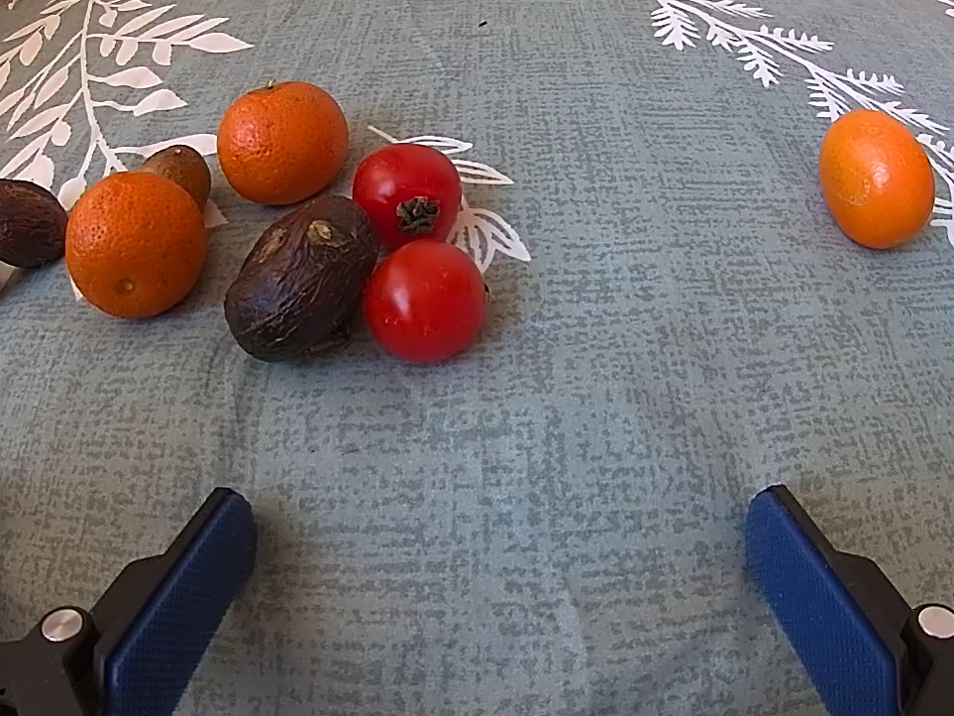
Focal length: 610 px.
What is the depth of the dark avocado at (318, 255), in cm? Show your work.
True size ~ 4.0 cm
Opposite edges: (258, 359), (351, 200)
Size in the image = sqrt((351 - 258)**2 + (359 - 200)**2) = 184 px
Depth = focal length * true size / size in the image = 610 * 4.0 / 184 = 13.3 cm
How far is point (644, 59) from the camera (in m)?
0.222
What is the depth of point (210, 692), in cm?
8.9
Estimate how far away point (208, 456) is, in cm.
11.9
